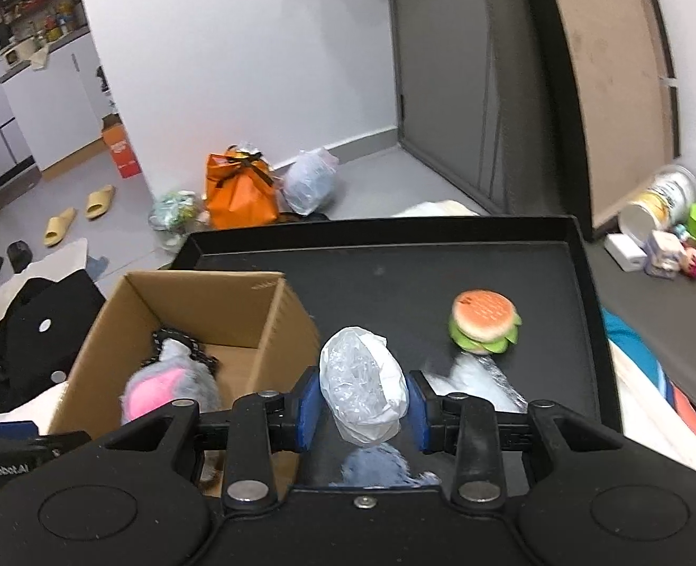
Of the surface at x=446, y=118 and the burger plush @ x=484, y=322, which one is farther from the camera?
surface at x=446, y=118
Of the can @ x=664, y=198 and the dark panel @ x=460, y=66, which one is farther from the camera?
dark panel
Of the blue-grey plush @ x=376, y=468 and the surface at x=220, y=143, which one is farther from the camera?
surface at x=220, y=143
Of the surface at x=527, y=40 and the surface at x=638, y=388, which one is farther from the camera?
surface at x=527, y=40
